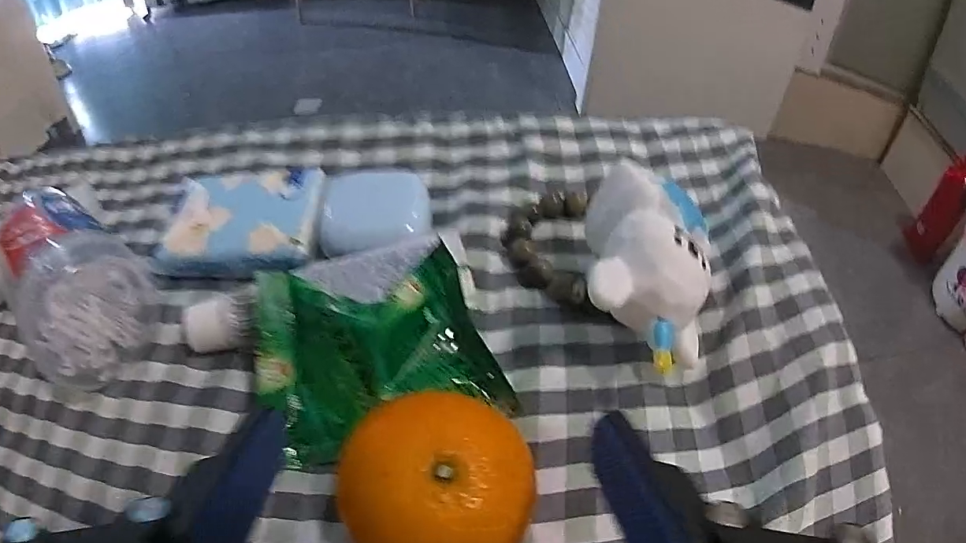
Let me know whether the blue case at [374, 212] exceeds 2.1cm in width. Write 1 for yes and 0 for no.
1

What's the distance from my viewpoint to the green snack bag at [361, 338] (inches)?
6.1in

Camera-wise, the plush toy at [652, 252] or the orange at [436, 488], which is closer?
the orange

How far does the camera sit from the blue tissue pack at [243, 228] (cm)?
19.7cm

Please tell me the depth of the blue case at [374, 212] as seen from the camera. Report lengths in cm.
20.4cm

